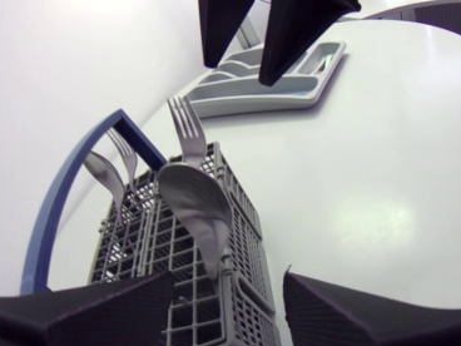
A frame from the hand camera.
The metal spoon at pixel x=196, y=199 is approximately 3 cm in width.
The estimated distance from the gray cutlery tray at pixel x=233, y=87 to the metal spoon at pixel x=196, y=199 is 53 cm.
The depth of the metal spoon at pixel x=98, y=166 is 22 cm.
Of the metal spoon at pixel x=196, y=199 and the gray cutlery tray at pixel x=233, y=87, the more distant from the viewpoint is the gray cutlery tray.
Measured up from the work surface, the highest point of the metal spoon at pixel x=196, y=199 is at 19 cm.
